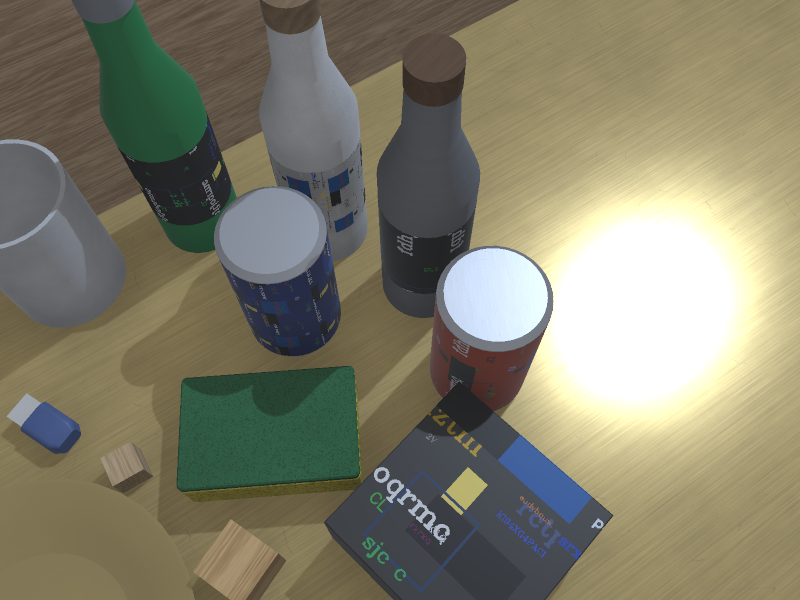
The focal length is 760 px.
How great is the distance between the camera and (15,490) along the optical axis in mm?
477

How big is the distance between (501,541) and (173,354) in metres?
0.26

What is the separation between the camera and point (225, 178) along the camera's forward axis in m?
0.54

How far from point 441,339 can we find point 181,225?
217 millimetres

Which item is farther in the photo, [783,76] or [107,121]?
[783,76]

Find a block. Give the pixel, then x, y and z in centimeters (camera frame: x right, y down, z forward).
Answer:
(239, 564), at (-9.4, 15.5, 44.6)

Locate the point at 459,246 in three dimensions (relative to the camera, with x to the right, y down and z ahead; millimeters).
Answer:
(37, -33, 474)

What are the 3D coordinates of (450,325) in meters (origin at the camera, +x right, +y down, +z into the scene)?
(0.028, 0.014, 0.420)

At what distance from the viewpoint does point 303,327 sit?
0.50m

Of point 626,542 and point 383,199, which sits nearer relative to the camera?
point 383,199

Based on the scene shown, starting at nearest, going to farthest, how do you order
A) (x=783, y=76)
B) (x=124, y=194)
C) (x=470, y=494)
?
(x=470, y=494)
(x=783, y=76)
(x=124, y=194)

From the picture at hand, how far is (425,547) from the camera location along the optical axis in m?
0.43

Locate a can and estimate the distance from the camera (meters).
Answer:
(280, 268), 0.433 meters

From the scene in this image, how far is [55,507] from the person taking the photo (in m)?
0.48

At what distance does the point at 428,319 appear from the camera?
1.812 ft

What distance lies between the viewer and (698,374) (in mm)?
533

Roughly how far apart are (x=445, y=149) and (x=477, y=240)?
0.619ft

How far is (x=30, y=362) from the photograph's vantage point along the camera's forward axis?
539 millimetres

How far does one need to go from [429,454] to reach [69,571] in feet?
0.78
